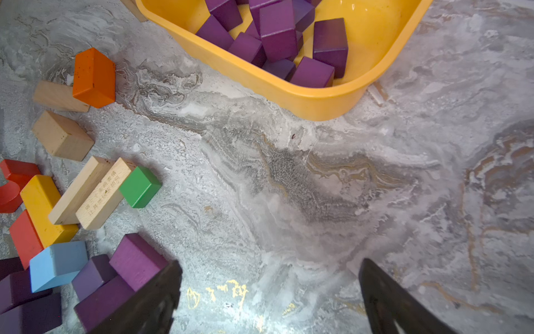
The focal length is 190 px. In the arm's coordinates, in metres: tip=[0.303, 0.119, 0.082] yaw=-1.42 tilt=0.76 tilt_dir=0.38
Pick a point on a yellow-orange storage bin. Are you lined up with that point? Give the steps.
Yellow-orange storage bin: at (381, 22)
Going straight down, the gripper lands at: (285, 250)
Error right in the picture ~ 0.099 m
Error up in the picture ~ 0.196 m
Picture right, in the arm's axes = (cos(yaw), sin(yaw)) = (cos(-1.42), sin(-1.42)) = (0.150, -0.989)
Picture up, in the arm's axes = (-sin(yaw), cos(yaw)) = (0.989, 0.150)
Move = error right * picture right + error up * picture up = 0.099 * (0.150, -0.989) + 0.196 * (0.989, 0.150) = (0.209, -0.069) m
Goal = tip + move = (0.303, 0.119) + (0.209, -0.069) = (0.512, 0.050) m
Length of the move = sqrt(0.209**2 + (-0.069)**2) = 0.220 m
Lined up (within 0.02 m)? 0.220 >= 0.02, so no
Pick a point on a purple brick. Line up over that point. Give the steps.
Purple brick: at (247, 46)
Going straight down, the gripper lands at: (285, 250)
Error right in the picture ~ -0.028 m
Error up in the picture ~ 0.170 m
Picture right, in the arm's axes = (cos(yaw), sin(yaw)) = (cos(-1.42), sin(-1.42)) = (0.150, -0.989)
Picture up, in the arm's axes = (-sin(yaw), cos(yaw)) = (0.989, 0.150)
Move = error right * picture right + error up * picture up = -0.028 * (0.150, -0.989) + 0.170 * (0.989, 0.150) = (0.164, 0.053) m
Goal = tip + move = (0.303, 0.119) + (0.164, 0.053) = (0.467, 0.172) m
Length of the move = sqrt(0.164**2 + 0.053**2) = 0.172 m
Lined up before the move (within 0.02 m)? 0.172 >= 0.02, so no
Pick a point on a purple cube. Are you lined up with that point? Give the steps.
Purple cube: at (331, 43)
Going straight down, the gripper lands at: (285, 250)
Error right in the picture ~ 0.048 m
Error up in the picture ~ 0.164 m
Picture right, in the arm's axes = (cos(yaw), sin(yaw)) = (cos(-1.42), sin(-1.42)) = (0.150, -0.989)
Picture up, in the arm's axes = (-sin(yaw), cos(yaw)) = (0.989, 0.150)
Move = error right * picture right + error up * picture up = 0.048 * (0.150, -0.989) + 0.164 * (0.989, 0.150) = (0.169, -0.023) m
Goal = tip + move = (0.303, 0.119) + (0.169, -0.023) = (0.472, 0.096) m
Length of the move = sqrt(0.169**2 + (-0.023)**2) = 0.171 m
Lined up (within 0.02 m)? 0.171 >= 0.02, so no
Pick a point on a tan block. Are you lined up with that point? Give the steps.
Tan block: at (65, 140)
Going straight down, the gripper lands at: (285, 250)
Error right in the picture ~ -0.246 m
Error up in the picture ~ 0.102 m
Picture right, in the arm's axes = (cos(yaw), sin(yaw)) = (cos(-1.42), sin(-1.42)) = (0.150, -0.989)
Picture up, in the arm's axes = (-sin(yaw), cos(yaw)) = (0.989, 0.150)
Move = error right * picture right + error up * picture up = -0.246 * (0.150, -0.989) + 0.102 * (0.989, 0.150) = (0.064, 0.259) m
Goal = tip + move = (0.303, 0.119) + (0.064, 0.259) = (0.367, 0.378) m
Length of the move = sqrt(0.064**2 + 0.259**2) = 0.267 m
Lined up (within 0.02 m)? 0.267 >= 0.02, so no
